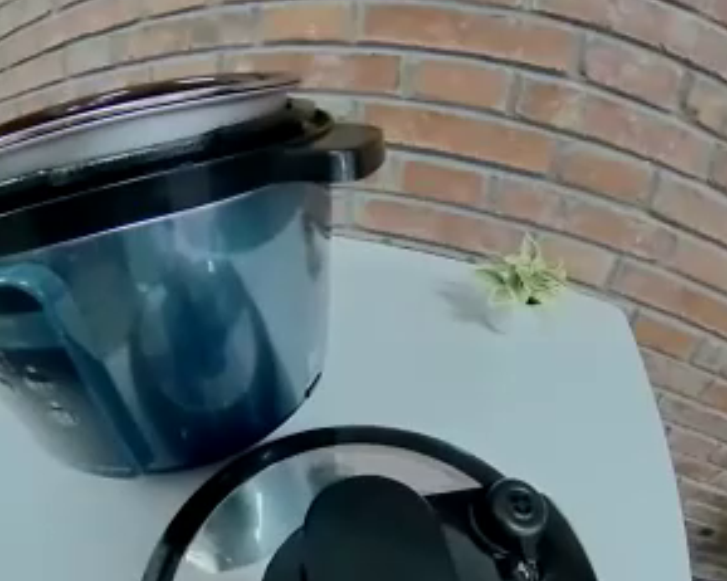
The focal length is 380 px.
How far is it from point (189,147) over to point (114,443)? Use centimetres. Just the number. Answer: 14.8
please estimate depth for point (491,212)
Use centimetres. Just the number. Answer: 48.8
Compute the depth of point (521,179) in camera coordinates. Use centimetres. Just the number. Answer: 46.0
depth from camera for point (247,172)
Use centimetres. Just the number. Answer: 15.1
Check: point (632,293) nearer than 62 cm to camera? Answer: Yes
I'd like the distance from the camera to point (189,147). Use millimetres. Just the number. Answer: 140
